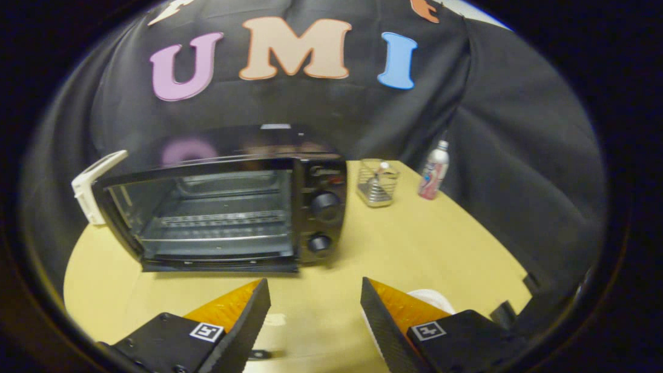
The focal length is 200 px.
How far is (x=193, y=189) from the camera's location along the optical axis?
0.35m

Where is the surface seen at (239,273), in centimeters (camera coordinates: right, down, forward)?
(-14.2, 15.2, 25.4)

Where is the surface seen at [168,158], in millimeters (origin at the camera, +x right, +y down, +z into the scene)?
(-202, -48, 184)

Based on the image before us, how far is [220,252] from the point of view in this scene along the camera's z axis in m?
0.24

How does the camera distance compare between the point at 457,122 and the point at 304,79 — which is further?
the point at 457,122

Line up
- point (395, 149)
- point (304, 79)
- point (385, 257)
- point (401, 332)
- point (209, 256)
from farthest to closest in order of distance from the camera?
point (395, 149) → point (304, 79) → point (385, 257) → point (209, 256) → point (401, 332)

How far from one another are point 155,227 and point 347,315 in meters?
0.35

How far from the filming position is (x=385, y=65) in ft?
1.99

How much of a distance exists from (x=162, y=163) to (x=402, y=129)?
0.83m

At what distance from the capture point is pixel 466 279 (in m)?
0.28

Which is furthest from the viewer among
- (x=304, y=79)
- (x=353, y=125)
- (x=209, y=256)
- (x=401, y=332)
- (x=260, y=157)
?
(x=353, y=125)

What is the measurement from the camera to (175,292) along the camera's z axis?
18.7 centimetres

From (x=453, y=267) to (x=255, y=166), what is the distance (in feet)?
1.33

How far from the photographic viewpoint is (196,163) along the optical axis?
172 millimetres

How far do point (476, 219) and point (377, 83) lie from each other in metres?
0.84

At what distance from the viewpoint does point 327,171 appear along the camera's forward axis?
21.4 centimetres

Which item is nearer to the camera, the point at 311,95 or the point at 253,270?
the point at 253,270

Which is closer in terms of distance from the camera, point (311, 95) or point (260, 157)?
point (260, 157)

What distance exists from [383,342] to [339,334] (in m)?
0.17

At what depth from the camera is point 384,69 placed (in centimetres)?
61.6

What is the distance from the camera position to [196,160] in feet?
0.59

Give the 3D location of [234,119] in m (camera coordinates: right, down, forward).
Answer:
(-0.323, -0.271, 0.586)

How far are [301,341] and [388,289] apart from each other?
6.70 inches
